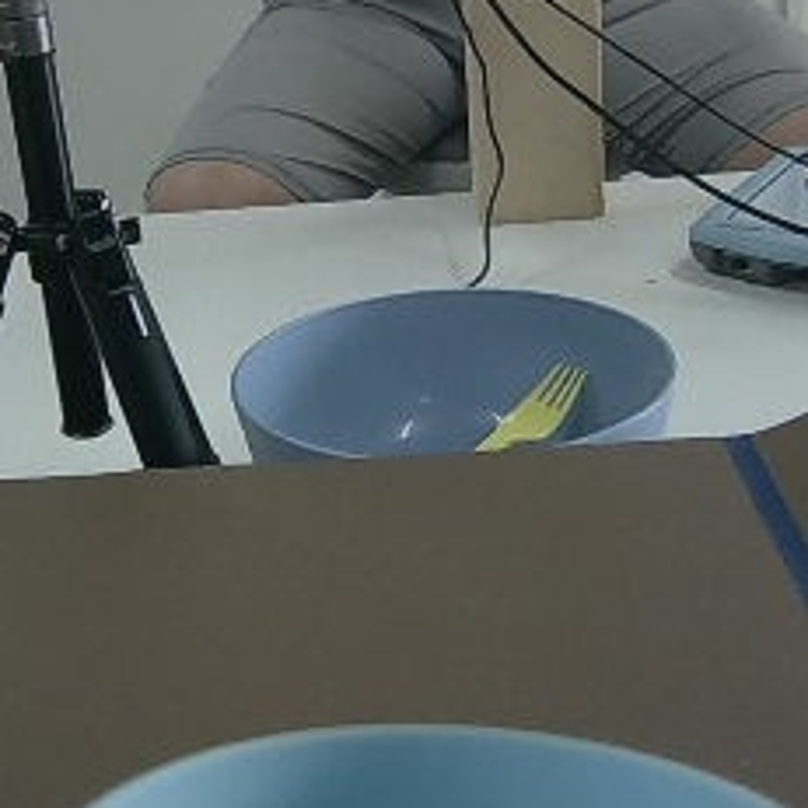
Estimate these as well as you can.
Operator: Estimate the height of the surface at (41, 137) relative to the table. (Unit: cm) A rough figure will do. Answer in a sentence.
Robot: It's 12 centimeters up.
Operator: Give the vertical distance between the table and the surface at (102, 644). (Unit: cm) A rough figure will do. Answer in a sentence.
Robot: Its height is 0 centimeters.
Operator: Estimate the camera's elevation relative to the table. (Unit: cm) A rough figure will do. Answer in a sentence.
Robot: The camera is at 27 centimeters.
